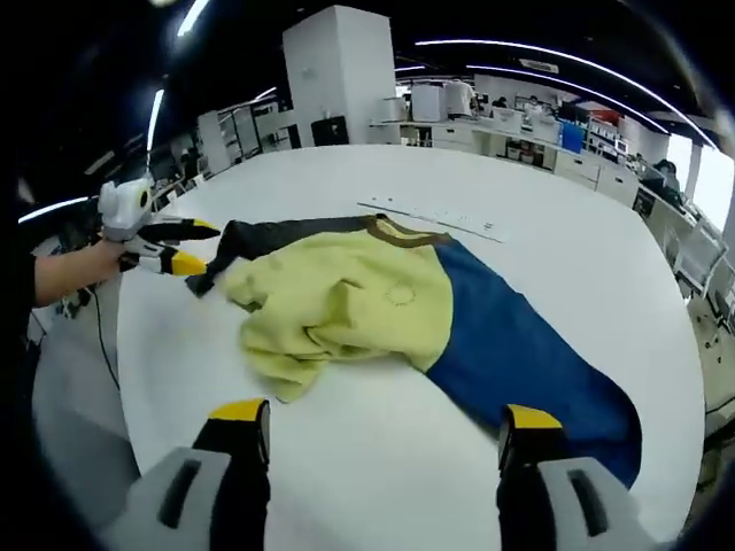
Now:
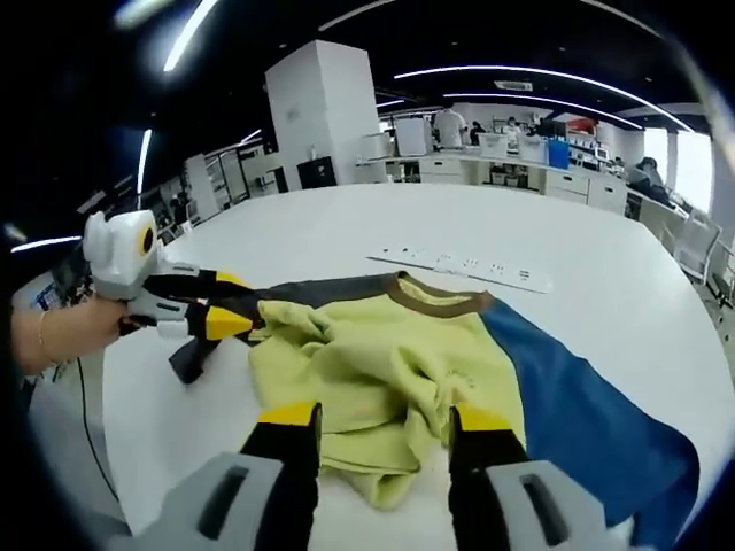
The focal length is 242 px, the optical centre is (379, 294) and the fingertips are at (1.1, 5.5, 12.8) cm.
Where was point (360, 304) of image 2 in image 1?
[341, 235]
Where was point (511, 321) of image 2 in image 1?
[460, 255]
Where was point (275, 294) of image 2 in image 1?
[279, 227]
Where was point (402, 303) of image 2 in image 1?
[375, 236]
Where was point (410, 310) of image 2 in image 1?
[380, 240]
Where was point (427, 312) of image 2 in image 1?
[393, 243]
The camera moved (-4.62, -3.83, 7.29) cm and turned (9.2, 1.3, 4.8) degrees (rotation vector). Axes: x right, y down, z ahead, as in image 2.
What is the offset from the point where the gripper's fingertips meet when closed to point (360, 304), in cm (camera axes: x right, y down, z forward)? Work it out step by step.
Same point in image 1: (341, 235)
Lens distortion: small
Corrected for the turn = (341, 235) rotated by (-9.2, -1.3, -4.8) degrees = (333, 278)
Shift in x = 333 - 360 = -27 px
Pixels from centre = 333 - 379 = -46 px
Depth = (focal length · move right - pixels from centre · move ahead) / shift = (242 · (-4.62) - (-46) · 7.29) / (-27) = (-1118.04 - (-335.34)) / (-27) = -782.7 / (-27) = 29.0 cm
Right of the camera ≈ -2.4 cm
Down from the camera ≈ 1.3 cm
From the fingertips = (right, down, depth) - fingertips = (-2.4, 1.3, 29.0) - (1.1, 5.5, 12.8) = (-3.5, -4.2, 16.2) cm
Between the fingers? no
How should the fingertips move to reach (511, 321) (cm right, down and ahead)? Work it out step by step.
Same point in image 1: (460, 255)
Lens distortion: too large to triangulate
Estimated depth ≈ 23.4 cm
Right of the camera ≈ 14.3 cm
Down from the camera ≈ 3.0 cm
From the fingertips = (right, down, depth) - fingertips = (14.3, 3.0, 23.4) - (1.1, 5.5, 12.8) = (13.2, -2.5, 10.6) cm
Between the fingers? no
